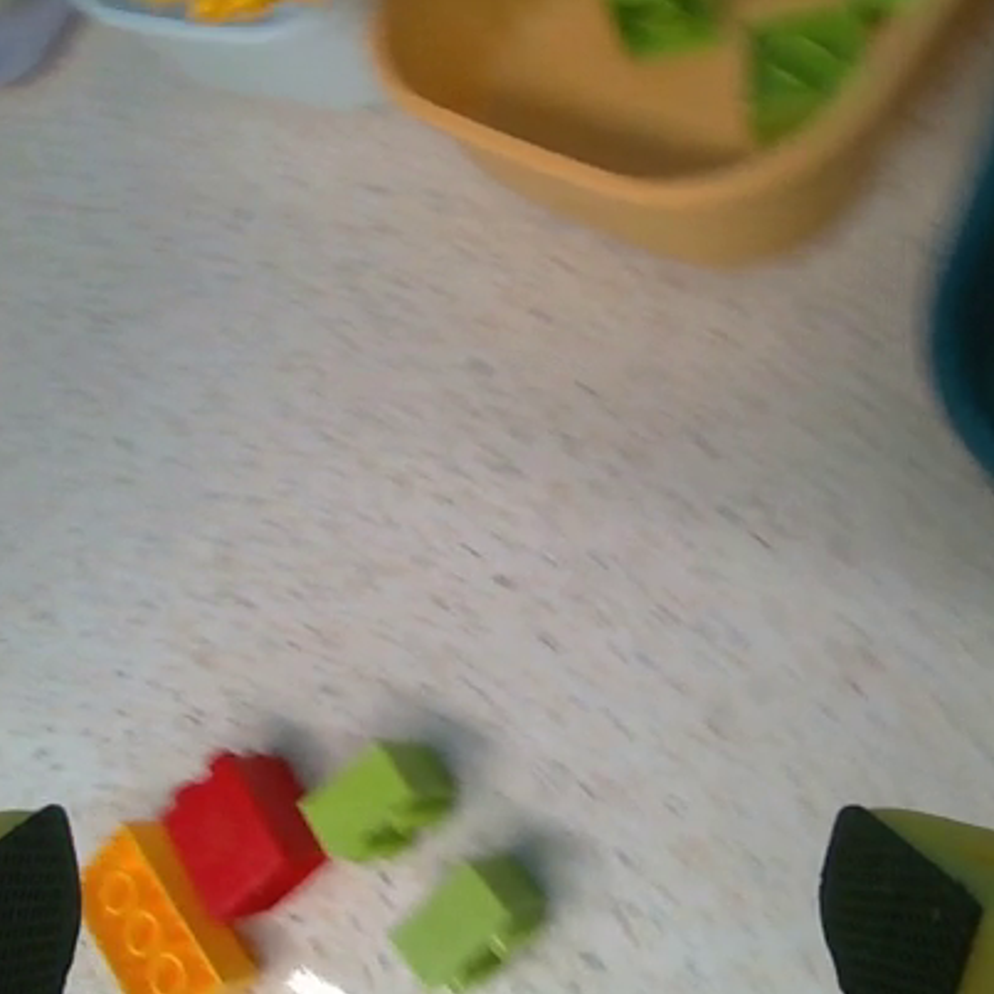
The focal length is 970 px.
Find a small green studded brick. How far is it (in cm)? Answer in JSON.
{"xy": [484, 911], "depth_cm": 24.9}
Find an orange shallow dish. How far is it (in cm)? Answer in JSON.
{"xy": [499, 53], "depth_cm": 34.5}
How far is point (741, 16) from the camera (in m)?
0.313
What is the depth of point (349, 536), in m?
0.332
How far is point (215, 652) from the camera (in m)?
0.343
